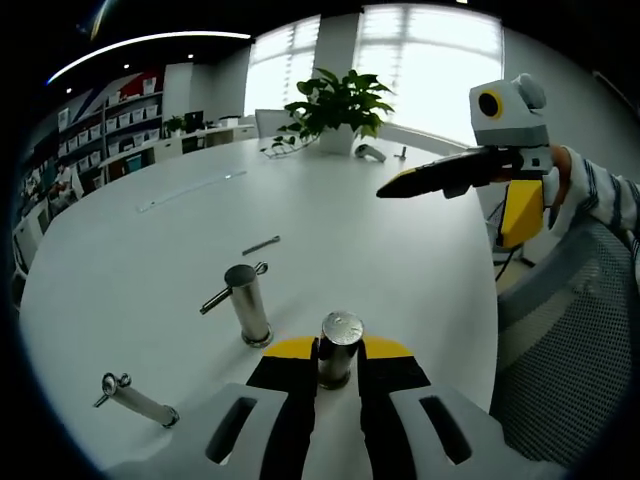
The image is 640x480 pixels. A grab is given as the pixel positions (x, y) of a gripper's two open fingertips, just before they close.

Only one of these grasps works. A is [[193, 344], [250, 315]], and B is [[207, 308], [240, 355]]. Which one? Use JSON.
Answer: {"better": "B", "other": "finger_hits_object"}

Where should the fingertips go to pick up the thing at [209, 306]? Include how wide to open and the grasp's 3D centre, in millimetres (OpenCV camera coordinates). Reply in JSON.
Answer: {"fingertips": [[220, 287], [278, 338]], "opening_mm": 62, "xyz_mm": [-58, 43, 125]}

